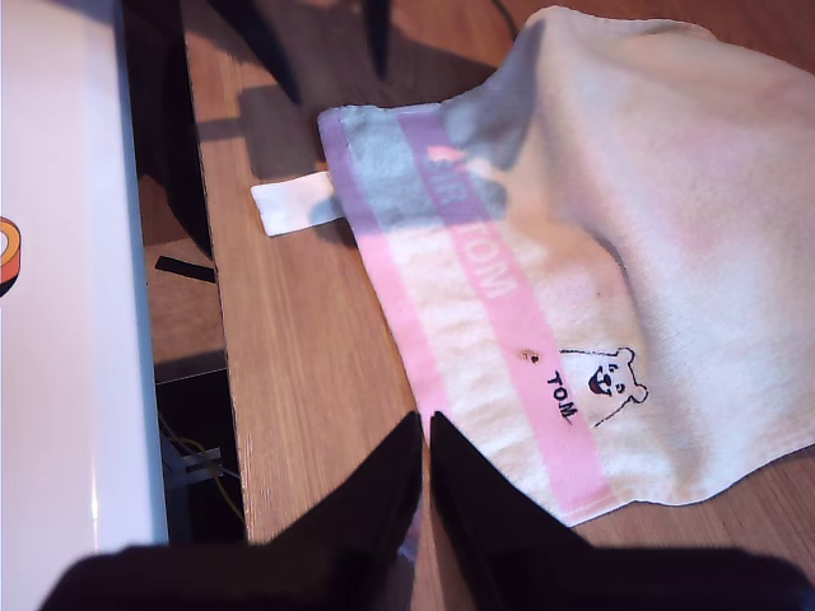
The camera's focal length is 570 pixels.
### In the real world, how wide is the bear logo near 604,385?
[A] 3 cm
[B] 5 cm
[A]

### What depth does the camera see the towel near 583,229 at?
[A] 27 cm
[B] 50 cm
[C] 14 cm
[A]

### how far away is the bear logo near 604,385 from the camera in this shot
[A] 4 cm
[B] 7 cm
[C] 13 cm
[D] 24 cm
[D]

